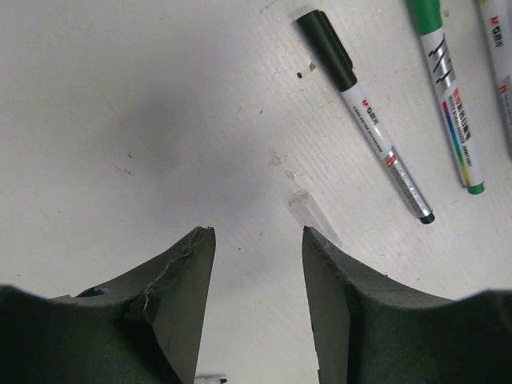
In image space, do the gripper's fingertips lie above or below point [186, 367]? above
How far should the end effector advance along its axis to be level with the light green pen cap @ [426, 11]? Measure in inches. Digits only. 3.3
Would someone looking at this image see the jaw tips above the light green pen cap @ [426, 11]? no
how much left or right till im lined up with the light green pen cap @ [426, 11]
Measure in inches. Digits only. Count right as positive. 3.2
